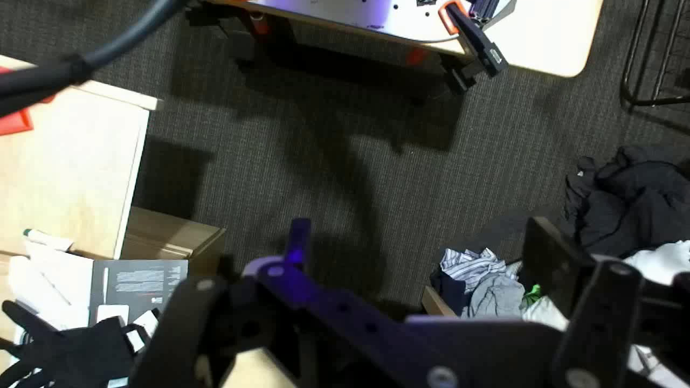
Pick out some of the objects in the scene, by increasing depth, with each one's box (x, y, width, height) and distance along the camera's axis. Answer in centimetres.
black glove: [0, 301, 133, 87]; 53.4 cm
red plastic object: [0, 66, 54, 70]; 59.8 cm
white marker: [23, 229, 50, 23]; 61.4 cm
brown cardboard box: [121, 206, 105, 69]; 105.9 cm
black jacket: [563, 146, 127, 112]; 120.1 cm
gray cloth: [466, 273, 59, 45]; 125.3 cm
striped cloth: [440, 248, 67, 45]; 133.4 cm
brown cardboard box: [422, 286, 35, 31]; 134.9 cm
black wire rack: [621, 0, 69, 113]; 135.2 cm

